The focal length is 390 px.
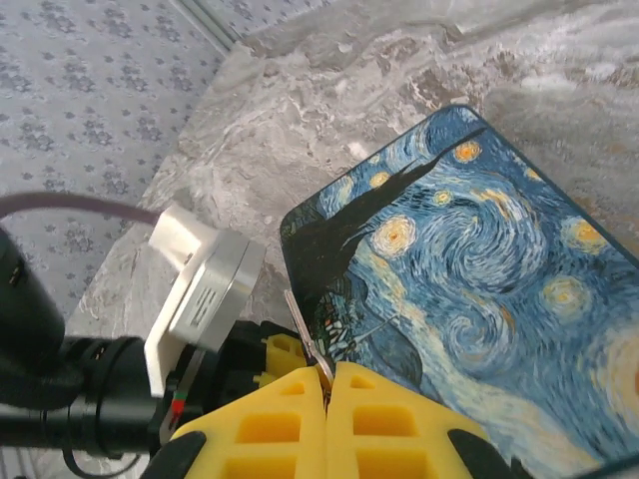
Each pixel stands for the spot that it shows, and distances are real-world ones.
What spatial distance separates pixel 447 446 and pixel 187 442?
0.133ft

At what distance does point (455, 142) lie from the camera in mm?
198

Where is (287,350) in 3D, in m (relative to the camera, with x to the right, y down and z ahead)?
(-0.019, 0.063, 0.220)

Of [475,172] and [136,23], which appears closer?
[475,172]

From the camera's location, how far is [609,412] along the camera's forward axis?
0.12 m

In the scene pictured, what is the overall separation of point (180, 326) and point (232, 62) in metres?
0.65

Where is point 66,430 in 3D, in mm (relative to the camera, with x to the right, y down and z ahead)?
(-121, 91, 183)

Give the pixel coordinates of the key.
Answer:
(302, 323)

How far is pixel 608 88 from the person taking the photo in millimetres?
243

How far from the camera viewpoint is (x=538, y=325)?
0.14 metres

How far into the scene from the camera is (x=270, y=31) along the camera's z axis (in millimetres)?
649

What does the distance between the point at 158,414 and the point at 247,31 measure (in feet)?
2.46

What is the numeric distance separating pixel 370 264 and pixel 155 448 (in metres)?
0.13

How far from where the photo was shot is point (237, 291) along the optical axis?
0.16 m

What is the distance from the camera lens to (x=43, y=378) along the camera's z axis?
175 millimetres

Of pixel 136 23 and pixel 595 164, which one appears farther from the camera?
pixel 136 23

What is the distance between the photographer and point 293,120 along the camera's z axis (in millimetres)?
464

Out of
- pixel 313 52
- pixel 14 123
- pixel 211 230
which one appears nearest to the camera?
pixel 211 230
